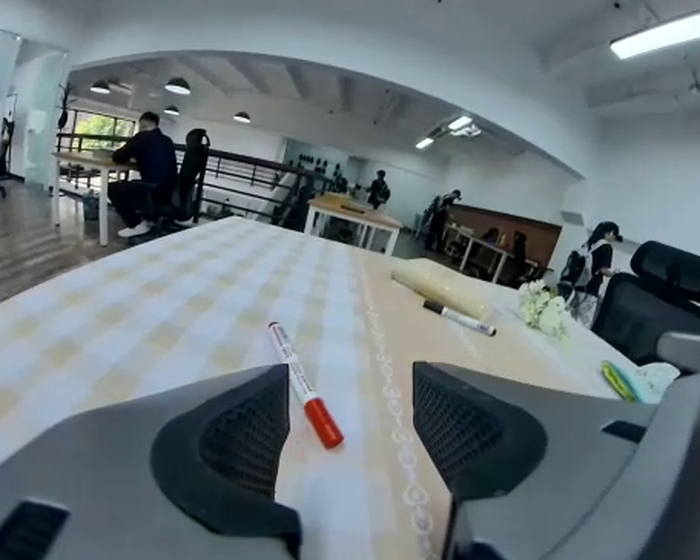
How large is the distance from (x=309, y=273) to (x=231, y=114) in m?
5.218

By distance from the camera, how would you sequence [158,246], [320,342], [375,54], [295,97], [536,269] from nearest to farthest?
1. [320,342]
2. [158,246]
3. [375,54]
4. [536,269]
5. [295,97]

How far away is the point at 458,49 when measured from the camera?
1.793 metres

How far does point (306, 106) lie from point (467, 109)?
329.8cm

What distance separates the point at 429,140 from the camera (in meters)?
4.205

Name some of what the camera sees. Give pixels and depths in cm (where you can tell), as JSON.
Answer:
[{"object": "pouch", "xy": [444, 283], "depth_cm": 49.8}, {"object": "black pen", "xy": [459, 319], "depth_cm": 42.1}, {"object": "table", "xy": [94, 326]}]

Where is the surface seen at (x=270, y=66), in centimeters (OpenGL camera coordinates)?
(-146.1, 380.9, -304.4)

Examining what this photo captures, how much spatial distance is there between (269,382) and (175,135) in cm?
610.1

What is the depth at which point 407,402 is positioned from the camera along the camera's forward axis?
228mm

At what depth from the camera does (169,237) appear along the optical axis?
429mm

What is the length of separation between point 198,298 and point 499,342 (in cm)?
50.2

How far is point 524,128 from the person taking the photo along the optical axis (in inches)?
84.59

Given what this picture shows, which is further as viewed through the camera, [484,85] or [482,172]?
[482,172]

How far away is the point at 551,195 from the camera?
9.906 feet

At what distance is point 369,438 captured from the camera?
0.602 feet

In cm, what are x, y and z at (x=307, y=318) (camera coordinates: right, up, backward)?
(-5.9, -5.5, -32.5)

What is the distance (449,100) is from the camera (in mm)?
2081

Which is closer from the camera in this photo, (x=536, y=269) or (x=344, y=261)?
(x=344, y=261)
